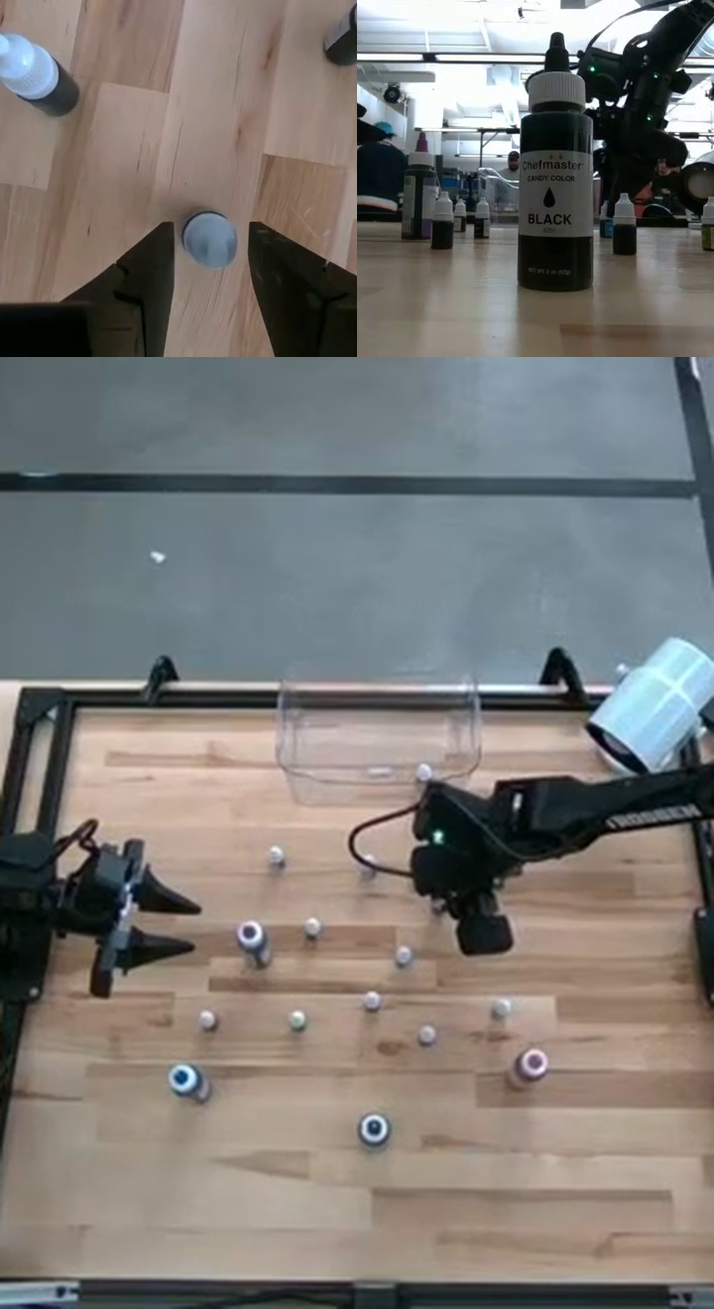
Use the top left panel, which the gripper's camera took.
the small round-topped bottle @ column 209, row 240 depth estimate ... 0.104 m.
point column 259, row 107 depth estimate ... 0.138 m.
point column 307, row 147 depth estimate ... 0.138 m.
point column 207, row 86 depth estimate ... 0.138 m.
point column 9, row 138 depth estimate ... 0.136 m.
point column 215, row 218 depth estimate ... 0.110 m.
